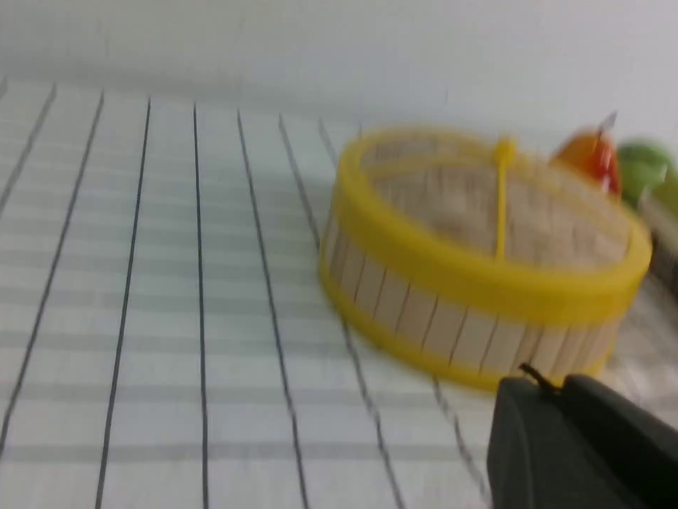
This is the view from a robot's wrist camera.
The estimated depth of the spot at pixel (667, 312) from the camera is 54.0 cm.
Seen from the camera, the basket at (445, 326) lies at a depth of 39.8 cm.
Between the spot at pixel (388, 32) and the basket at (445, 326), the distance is 47.4 cm.
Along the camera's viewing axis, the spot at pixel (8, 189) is 48.9 cm out.
